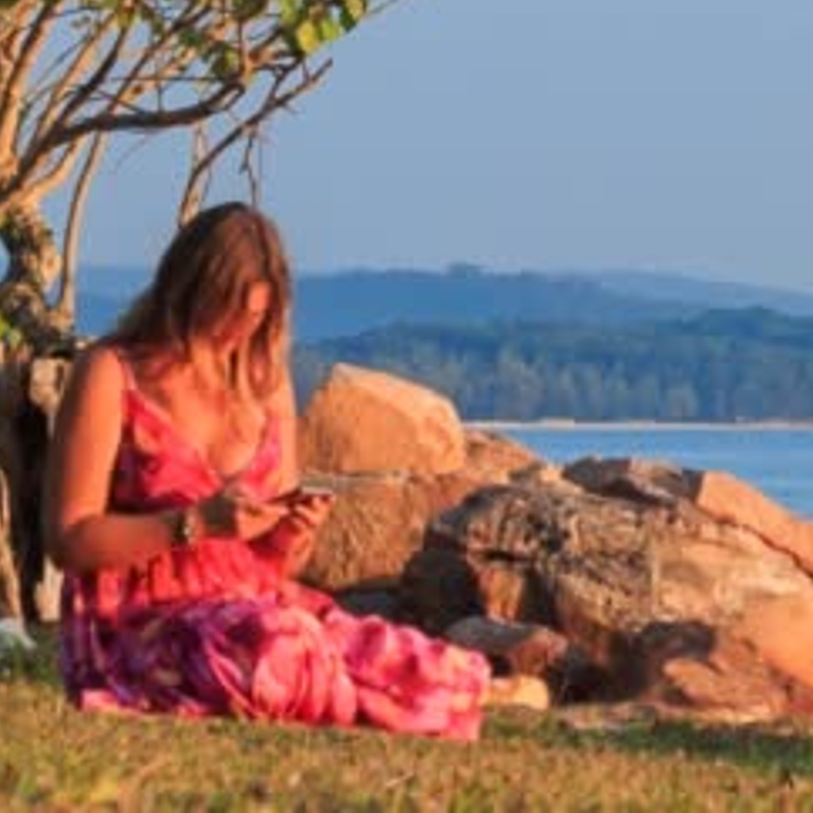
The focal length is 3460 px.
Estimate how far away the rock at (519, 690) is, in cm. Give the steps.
Opposite edges: (487, 689), (552, 694)
True size ~ 30.4 cm
Apparent size = sqrt((552 - 487)**2 + (694 - 689)**2) = 65 px
Depth = focal length * true size / apparent size = 3460 * 30.4 / 65 = 1618.2 cm
